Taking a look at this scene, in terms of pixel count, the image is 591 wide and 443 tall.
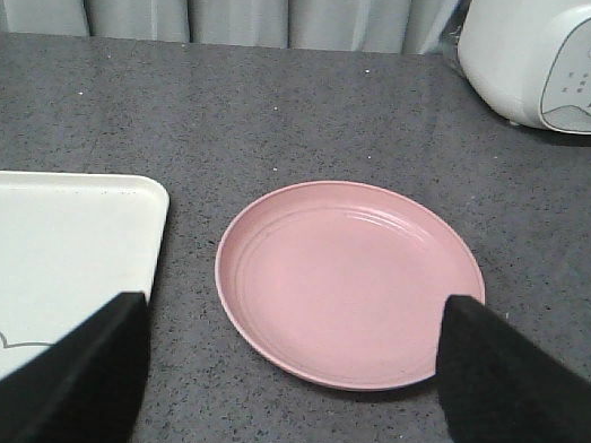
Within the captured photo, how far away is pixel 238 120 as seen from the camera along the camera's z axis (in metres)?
0.600

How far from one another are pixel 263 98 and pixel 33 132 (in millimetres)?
243

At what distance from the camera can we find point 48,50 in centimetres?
68.4

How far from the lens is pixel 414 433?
357 millimetres

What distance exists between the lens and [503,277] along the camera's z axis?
459 millimetres

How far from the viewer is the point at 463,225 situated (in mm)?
501

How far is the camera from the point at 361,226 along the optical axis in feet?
1.557

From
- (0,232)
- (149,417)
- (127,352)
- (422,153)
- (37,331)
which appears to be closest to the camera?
(127,352)

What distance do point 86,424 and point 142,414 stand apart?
285 millimetres

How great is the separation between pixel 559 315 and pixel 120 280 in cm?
33.3

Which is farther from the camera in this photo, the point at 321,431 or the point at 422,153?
the point at 422,153

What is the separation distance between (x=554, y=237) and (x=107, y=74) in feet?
1.667

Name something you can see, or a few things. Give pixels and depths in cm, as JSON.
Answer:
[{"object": "white cooker", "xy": [570, 33], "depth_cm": 51.2}, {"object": "pink plate", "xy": [349, 281], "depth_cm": 43.3}]

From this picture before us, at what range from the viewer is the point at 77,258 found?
43.3 centimetres

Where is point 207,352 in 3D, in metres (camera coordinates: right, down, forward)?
(-0.060, 0.089, 0.387)

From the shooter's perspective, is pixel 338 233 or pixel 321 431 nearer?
pixel 321 431

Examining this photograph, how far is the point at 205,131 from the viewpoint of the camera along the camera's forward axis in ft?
1.899

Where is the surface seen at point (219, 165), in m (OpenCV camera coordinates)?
(-0.073, -0.054, 0.539)
